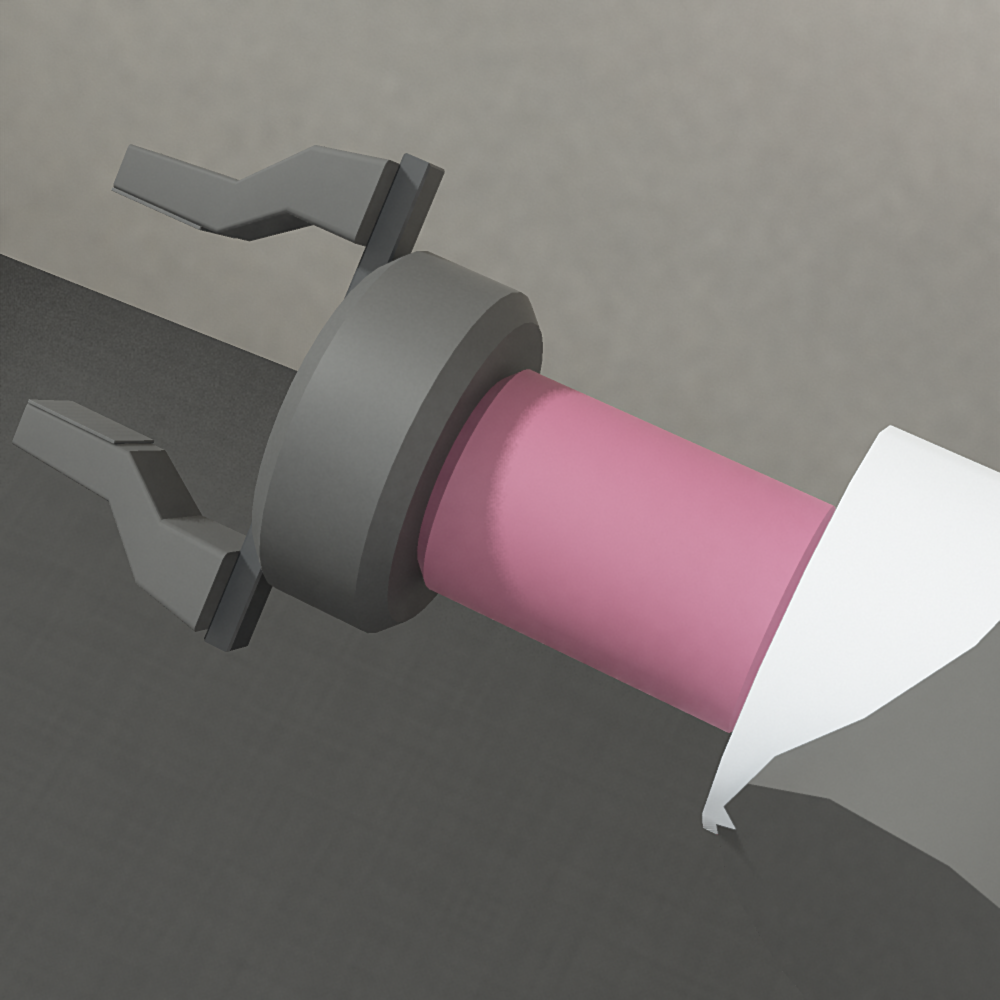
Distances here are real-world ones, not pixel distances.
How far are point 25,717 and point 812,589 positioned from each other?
322 millimetres

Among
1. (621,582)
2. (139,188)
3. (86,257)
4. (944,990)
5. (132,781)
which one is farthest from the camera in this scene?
(86,257)

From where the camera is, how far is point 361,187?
38.7cm

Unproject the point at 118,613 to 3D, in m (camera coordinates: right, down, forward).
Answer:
(-0.114, 0.034, 0.613)

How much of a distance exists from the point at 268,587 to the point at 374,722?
189 millimetres

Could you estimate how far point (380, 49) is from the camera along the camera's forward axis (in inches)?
19.81

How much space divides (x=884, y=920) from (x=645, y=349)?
246mm

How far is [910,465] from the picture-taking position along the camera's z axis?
35.7 cm

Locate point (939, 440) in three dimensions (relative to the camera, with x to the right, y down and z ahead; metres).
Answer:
(0.114, -0.015, 0.529)

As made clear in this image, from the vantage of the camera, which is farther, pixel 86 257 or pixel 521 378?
pixel 86 257

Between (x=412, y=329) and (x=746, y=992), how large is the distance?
256 millimetres

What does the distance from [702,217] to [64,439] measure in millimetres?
174

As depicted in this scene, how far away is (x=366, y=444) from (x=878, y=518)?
90mm

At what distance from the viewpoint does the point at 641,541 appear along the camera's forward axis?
1.197 ft

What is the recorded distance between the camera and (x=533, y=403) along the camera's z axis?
14.89 inches

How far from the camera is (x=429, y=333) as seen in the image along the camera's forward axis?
0.369m

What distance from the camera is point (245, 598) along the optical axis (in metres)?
0.403

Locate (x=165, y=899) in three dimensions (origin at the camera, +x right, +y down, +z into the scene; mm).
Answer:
(-93, 111, 566)

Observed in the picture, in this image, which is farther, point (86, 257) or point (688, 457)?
point (86, 257)

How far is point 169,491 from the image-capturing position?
1.352 feet

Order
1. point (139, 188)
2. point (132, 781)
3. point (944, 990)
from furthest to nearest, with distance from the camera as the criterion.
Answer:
point (132, 781) > point (139, 188) > point (944, 990)

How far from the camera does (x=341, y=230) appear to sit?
1.274 ft

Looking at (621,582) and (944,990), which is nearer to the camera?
(944,990)
